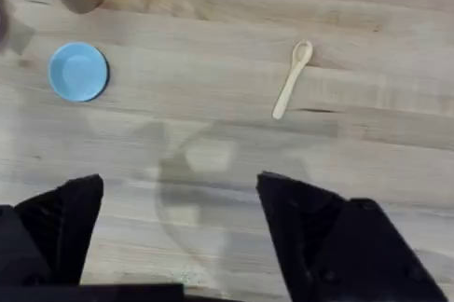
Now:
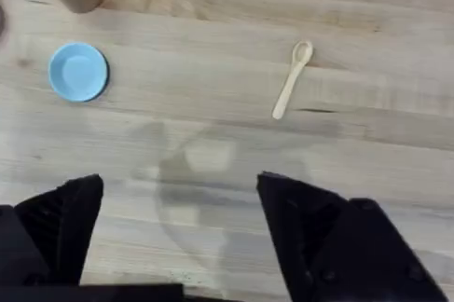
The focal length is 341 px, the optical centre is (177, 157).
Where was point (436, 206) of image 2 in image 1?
[436, 206]
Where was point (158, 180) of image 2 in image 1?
[158, 180]
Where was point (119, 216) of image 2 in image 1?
[119, 216]
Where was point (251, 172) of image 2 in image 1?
[251, 172]
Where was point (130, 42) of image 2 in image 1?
[130, 42]
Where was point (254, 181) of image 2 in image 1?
[253, 181]
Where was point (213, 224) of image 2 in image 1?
[213, 224]
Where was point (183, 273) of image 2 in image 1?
[183, 273]
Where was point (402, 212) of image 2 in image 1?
[402, 212]
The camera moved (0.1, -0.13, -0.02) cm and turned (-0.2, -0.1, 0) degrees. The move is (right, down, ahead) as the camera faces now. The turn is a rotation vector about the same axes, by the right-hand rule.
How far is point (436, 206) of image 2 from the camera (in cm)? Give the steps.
Match in image 1: (436, 206)
Lens distortion: small
With the camera's turn undone = (436, 206) rotated by (0.2, 0.1, 0) degrees = (437, 205)
Parallax in x = 437 - 436 = 1 px, too small to triangulate
Depth by eye ≈ 46.7 cm
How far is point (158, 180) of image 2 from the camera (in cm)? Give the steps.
Match in image 1: (158, 180)
Lens distortion: small
With the camera's turn undone = (158, 180) rotated by (0.2, 0.1, 0) degrees = (159, 179)
Parallax in x = 159 - 158 = 1 px, too small to triangulate
Depth by eye ≈ 47.3 cm
